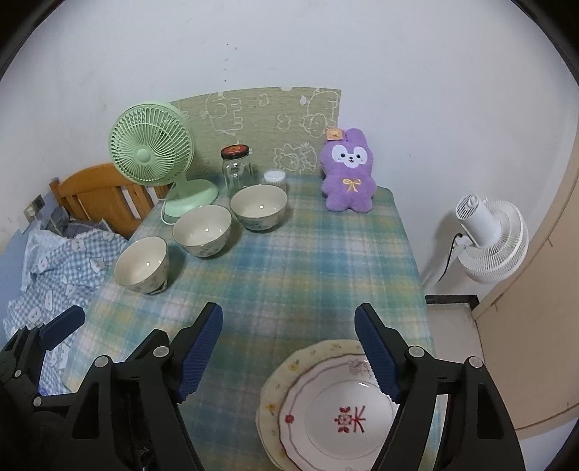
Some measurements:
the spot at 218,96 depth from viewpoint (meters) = 0.49
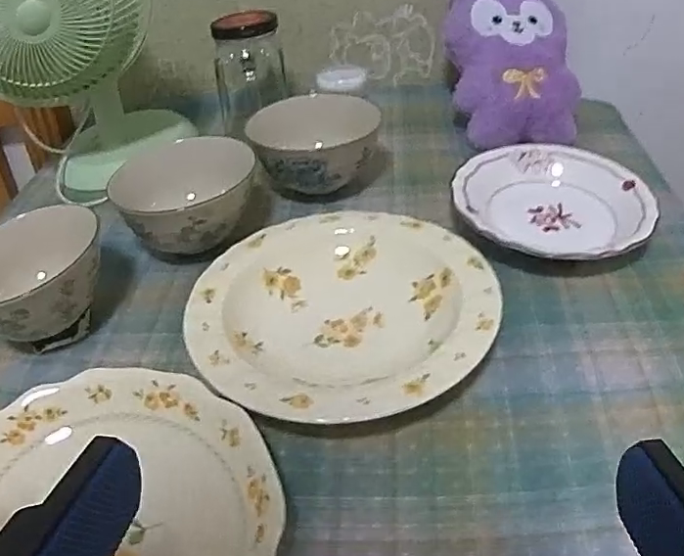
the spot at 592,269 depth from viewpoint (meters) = 0.44
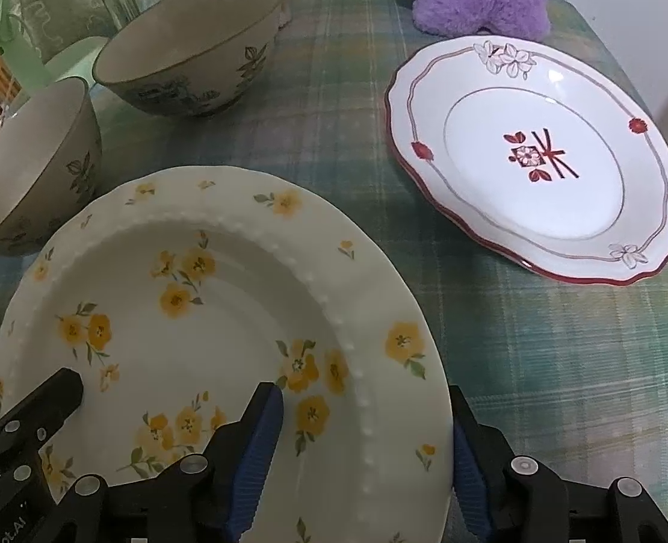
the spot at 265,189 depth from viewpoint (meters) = 0.13
